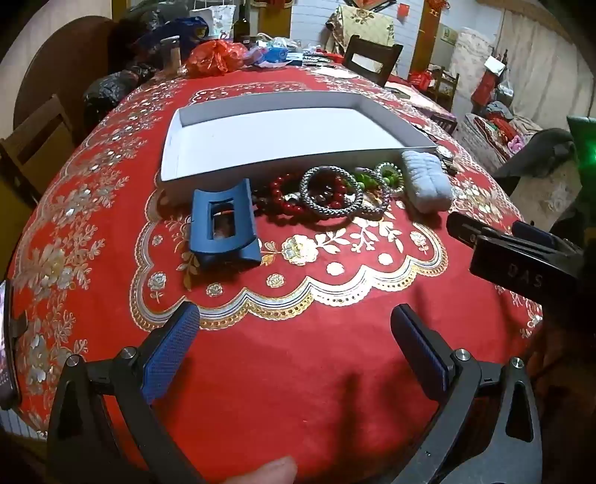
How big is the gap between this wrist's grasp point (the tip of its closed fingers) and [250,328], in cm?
3.7

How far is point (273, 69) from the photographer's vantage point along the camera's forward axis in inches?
23.91

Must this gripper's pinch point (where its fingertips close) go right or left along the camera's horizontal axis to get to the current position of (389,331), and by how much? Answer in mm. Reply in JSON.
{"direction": "right", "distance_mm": 67}

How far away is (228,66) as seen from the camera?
573 mm

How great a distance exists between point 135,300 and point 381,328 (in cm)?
18.5

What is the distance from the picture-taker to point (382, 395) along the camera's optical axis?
0.386ft

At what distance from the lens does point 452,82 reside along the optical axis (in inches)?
79.65

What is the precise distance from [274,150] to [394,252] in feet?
0.600

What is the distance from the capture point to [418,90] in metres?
2.279

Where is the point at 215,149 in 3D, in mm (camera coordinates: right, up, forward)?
(-101, 122, 263)

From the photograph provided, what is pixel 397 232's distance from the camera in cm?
20.0

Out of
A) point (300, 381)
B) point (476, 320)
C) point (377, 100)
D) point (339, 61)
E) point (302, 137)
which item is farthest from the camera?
point (339, 61)

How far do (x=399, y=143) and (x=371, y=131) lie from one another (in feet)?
0.158

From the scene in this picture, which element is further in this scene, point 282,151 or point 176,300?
point 282,151

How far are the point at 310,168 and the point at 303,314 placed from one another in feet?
0.456

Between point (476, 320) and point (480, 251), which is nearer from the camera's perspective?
point (480, 251)

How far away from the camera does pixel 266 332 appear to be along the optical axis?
5.59 inches

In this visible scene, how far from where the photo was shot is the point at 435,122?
1321mm

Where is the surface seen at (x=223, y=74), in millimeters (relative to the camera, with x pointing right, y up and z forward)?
(-228, 547, 565)

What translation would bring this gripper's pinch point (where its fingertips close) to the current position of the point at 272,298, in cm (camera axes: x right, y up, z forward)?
(-1.5, -0.3, 2.6)

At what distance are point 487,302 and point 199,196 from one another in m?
0.280

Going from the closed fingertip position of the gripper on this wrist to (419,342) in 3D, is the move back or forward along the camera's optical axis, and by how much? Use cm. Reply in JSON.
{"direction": "back", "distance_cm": 5.1}

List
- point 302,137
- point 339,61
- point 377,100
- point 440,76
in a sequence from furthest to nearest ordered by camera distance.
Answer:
point 440,76 > point 339,61 > point 377,100 > point 302,137

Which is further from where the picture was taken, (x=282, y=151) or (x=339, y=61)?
(x=339, y=61)

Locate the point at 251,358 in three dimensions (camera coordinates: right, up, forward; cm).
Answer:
(-2.7, -7.2, 13.1)

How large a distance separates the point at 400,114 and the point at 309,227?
1.377 ft

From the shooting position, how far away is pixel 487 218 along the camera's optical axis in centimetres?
23.0
